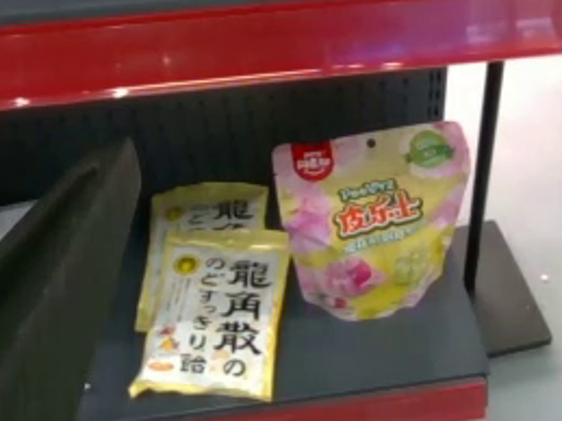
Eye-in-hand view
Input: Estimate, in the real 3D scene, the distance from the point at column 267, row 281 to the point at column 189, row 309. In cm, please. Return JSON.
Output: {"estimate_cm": 8.5}
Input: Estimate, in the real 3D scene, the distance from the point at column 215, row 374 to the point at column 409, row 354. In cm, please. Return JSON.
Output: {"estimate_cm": 18.9}
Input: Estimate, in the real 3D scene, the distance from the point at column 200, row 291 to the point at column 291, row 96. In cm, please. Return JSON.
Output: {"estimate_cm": 23.0}
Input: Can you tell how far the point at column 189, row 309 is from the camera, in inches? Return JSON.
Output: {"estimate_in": 28.7}
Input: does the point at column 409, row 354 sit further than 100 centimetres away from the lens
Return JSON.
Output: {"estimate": false}
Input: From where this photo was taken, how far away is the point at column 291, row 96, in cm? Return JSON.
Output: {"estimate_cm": 77.7}
